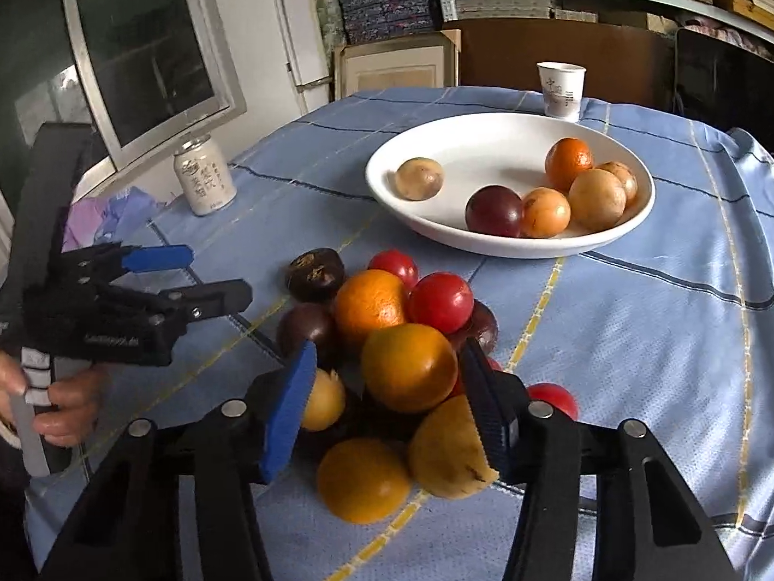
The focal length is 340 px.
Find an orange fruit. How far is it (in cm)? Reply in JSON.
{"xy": [409, 368], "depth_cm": 11.8}
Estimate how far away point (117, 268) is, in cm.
17.9
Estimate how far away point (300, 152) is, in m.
0.471
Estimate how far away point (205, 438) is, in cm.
6.0
